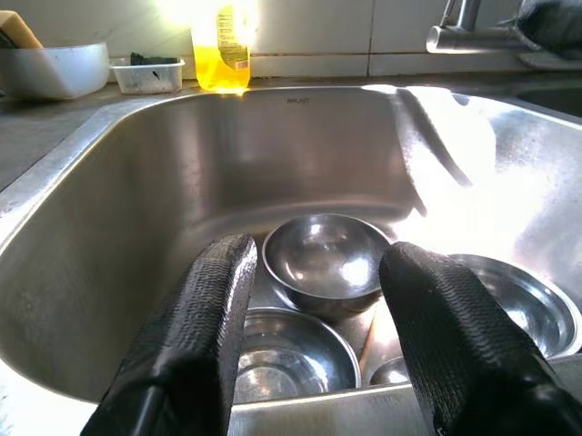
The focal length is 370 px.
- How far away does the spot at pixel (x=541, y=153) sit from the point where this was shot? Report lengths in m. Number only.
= 0.385
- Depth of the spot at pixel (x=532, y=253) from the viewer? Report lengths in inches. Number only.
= 15.8
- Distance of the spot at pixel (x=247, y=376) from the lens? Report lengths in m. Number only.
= 0.329
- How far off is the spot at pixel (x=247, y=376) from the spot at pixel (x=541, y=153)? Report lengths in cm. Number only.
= 36.7
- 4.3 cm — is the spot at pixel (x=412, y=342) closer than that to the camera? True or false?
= false
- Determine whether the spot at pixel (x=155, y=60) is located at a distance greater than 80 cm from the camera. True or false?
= false
